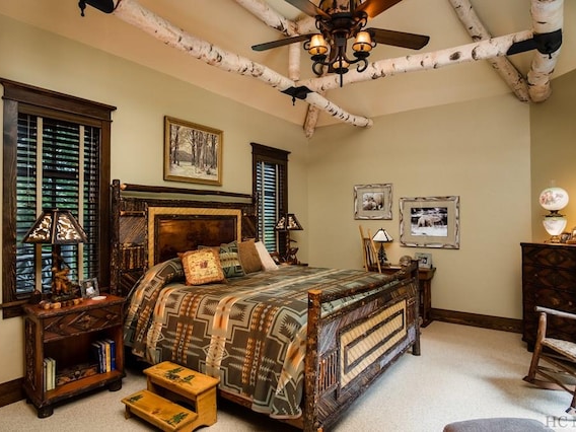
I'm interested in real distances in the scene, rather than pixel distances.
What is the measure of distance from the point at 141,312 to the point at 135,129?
1962mm

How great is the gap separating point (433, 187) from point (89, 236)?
466 centimetres

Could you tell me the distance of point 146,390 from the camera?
2740mm

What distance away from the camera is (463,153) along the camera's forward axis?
17.0ft

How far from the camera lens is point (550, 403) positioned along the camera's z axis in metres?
2.87

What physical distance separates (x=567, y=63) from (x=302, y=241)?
173 inches

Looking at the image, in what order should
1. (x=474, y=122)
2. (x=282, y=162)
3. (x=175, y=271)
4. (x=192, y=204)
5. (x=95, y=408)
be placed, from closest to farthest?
(x=95, y=408) → (x=175, y=271) → (x=192, y=204) → (x=474, y=122) → (x=282, y=162)

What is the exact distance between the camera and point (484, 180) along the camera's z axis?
5021mm

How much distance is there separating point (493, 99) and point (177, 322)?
4.96m

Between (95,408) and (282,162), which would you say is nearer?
(95,408)

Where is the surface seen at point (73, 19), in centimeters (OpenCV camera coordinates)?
(-196, -180, 321)

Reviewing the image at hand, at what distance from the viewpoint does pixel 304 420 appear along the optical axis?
218 centimetres

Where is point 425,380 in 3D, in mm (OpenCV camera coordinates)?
(1277, 1533, 3285)

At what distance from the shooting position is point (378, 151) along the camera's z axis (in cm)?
590

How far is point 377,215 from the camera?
19.3 ft

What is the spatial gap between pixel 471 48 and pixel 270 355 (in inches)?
136

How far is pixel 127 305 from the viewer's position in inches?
136

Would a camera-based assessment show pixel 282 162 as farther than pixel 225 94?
Yes

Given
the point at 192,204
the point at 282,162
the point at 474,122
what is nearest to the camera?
the point at 192,204

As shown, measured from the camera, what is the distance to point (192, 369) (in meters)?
2.77

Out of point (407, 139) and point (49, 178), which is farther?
point (407, 139)

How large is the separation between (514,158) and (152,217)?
473cm

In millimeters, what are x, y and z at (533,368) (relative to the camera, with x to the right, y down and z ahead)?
(2175, 1351, 3135)
